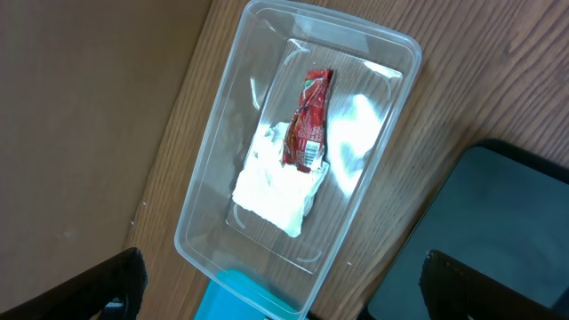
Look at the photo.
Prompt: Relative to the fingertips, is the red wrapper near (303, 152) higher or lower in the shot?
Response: higher

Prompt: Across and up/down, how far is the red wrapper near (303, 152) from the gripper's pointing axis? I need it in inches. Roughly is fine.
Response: right 1; down 3

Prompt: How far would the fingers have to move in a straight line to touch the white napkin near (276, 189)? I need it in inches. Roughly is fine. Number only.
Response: 12

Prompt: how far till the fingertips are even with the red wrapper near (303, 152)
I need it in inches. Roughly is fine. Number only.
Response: 10

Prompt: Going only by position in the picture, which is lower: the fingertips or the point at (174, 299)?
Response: the point at (174, 299)

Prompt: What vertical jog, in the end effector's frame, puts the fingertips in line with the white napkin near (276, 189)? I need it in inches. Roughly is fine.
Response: down 5

